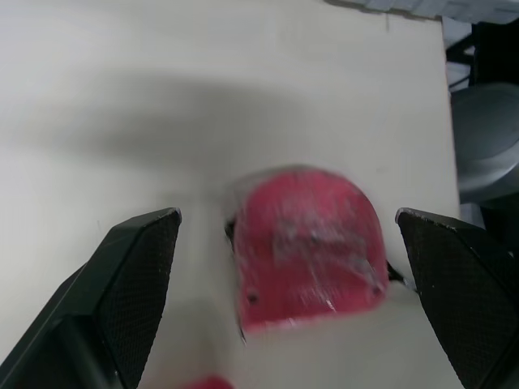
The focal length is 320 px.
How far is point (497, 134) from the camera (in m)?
0.259
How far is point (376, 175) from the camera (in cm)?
14.1
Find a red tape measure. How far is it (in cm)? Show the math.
Position in the image: (308, 244)
Endpoints: (290, 170), (317, 317)
Size in the image = sqrt((317 - 290)^2 + (317 - 170)^2) = 149 px
Real size: about 5.0 cm
Depth = focal length * real size / size in the image = 320 * 5.0 / 149 = 10.7 cm
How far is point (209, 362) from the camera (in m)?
0.105
